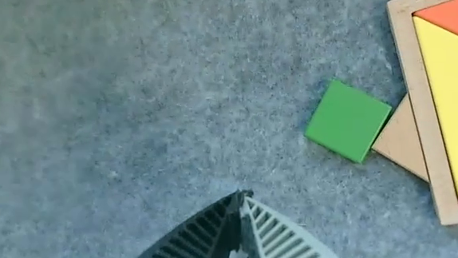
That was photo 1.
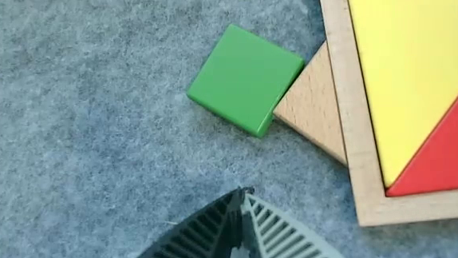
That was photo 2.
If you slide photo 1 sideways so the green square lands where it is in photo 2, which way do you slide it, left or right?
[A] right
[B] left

B

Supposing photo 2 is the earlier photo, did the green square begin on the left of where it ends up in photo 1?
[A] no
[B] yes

B

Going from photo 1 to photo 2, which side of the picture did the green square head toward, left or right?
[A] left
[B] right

A

